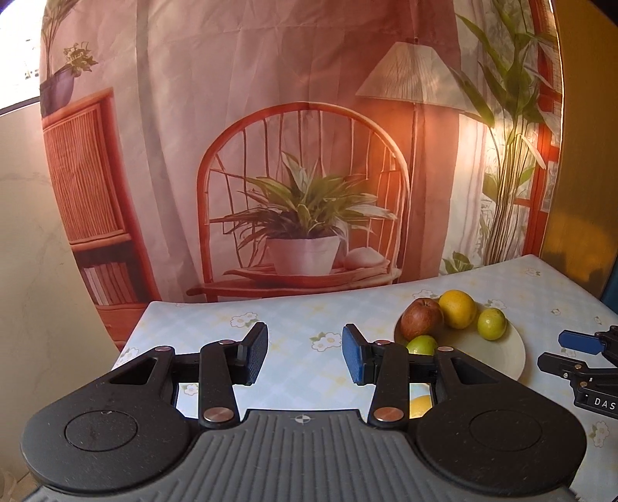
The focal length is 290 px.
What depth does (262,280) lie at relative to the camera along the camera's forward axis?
59.2cm

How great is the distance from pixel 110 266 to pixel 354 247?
0.518 metres

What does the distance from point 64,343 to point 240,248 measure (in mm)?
681

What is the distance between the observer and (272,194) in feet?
1.659

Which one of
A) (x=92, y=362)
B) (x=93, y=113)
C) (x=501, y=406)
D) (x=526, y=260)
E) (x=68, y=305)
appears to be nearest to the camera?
(x=501, y=406)

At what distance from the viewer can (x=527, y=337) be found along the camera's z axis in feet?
1.120

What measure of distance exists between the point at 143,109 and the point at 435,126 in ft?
1.764

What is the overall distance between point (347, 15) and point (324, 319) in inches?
20.40

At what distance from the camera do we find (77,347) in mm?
671

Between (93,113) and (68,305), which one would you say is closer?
(93,113)

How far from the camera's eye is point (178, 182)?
0.472 meters

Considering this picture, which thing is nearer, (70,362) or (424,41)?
(424,41)

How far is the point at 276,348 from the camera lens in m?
0.386

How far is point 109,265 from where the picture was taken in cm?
51.8

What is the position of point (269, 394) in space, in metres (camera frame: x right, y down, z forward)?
(-0.040, 0.159, 0.317)

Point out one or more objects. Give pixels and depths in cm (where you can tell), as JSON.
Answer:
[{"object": "red apple", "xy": [420, 318], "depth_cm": 34.0}, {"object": "cream plate", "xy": [498, 351], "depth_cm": 32.6}, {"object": "dark wooden panel", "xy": [579, 192]}]

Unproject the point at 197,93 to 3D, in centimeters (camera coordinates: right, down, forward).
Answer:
(-17.6, -27.9, 40.1)

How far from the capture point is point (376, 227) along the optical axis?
21.96 inches
